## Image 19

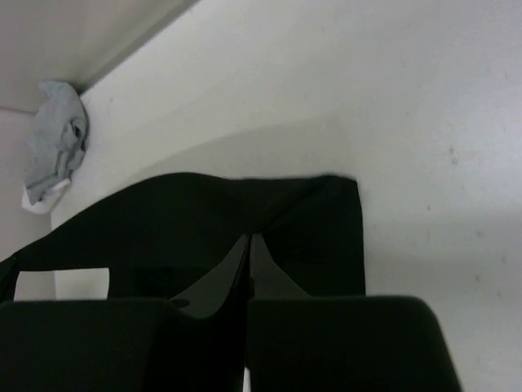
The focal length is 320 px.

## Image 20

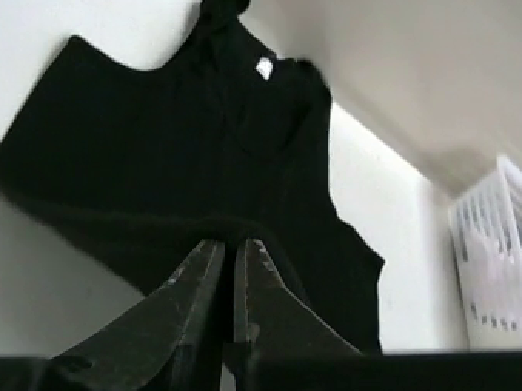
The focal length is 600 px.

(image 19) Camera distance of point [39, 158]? Maybe 61.5 cm.
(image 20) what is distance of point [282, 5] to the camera The camera is 67.0 cm from point [282, 5].
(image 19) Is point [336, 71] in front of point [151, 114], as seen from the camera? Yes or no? Yes.
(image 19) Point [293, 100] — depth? Its depth is about 30.1 cm.
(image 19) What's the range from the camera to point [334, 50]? Depth: 27.4 cm.
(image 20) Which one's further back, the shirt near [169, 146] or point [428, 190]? Point [428, 190] lies farther out.
